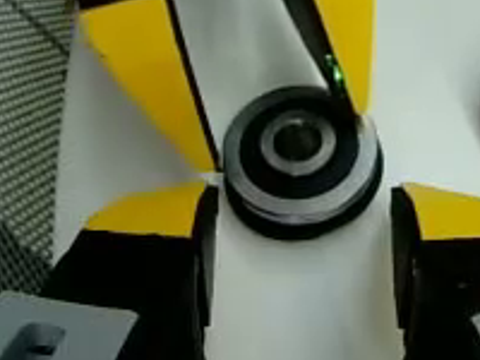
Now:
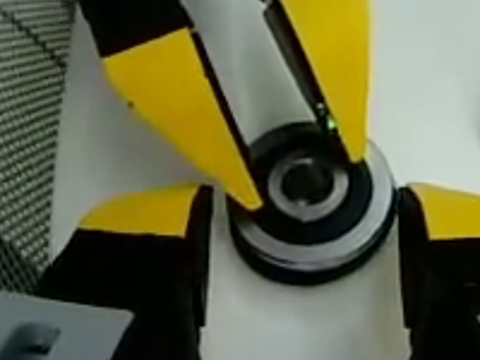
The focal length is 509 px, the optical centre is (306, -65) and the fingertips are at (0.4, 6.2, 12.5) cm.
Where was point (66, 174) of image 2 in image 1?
[69, 161]
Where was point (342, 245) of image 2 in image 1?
[329, 199]
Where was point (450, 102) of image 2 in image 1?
[435, 72]
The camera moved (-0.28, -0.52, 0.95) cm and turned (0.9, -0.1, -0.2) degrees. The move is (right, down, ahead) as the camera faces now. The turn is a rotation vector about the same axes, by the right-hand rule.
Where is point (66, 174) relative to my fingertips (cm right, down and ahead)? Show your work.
Same point in image 1: (69, 161)
Lens distortion: too large to triangulate
Estimated depth ≈ 13.7 cm
Right of the camera ≈ -7.7 cm
Down from the camera ≈ 7.6 cm
Offset = (right, down, depth) − fingertips = (-7.7, 7.6, 13.7) − (0.4, 6.2, 12.5) = (-8.1, 1.4, 1.2) cm
Would the fingertips close on that exact spot? no
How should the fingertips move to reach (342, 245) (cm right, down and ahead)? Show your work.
Same point in image 1: (329, 199)
Lens distortion: too large to triangulate
Estimated depth ≈ 10.1 cm
Right of the camera ≈ 0.8 cm
Down from the camera ≈ 7.1 cm
Offset = (right, down, depth) − fingertips = (0.8, 7.1, 10.1) − (0.4, 6.2, 12.5) = (0.4, 0.9, -2.4) cm
Would the fingertips close on that exact spot? yes
